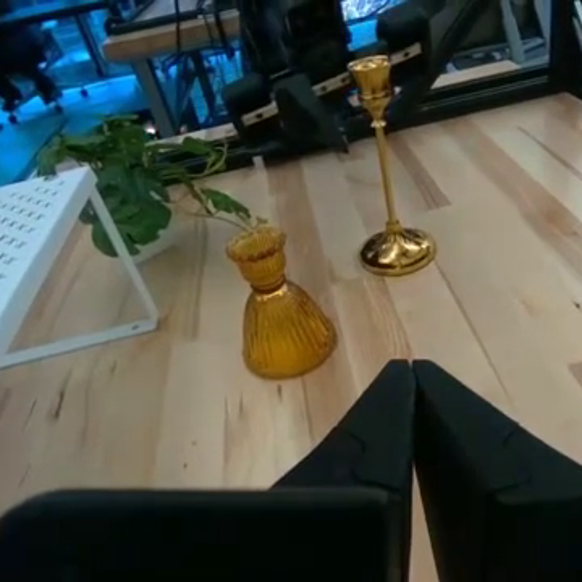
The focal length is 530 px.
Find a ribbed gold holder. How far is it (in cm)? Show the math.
Position in the image: (288, 328)
Edge pixels: (236, 238), (303, 373)
Size in the image = √((303 - 236)² + (373 - 238)²) = 151 px
Actual size ≈ 10.4 cm
Distance = focal length · actual size / size in the image = 530 · 10.4 / 151 = 36.5 cm
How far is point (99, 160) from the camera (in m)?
0.469
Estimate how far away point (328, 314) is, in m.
0.420
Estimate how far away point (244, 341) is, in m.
0.387
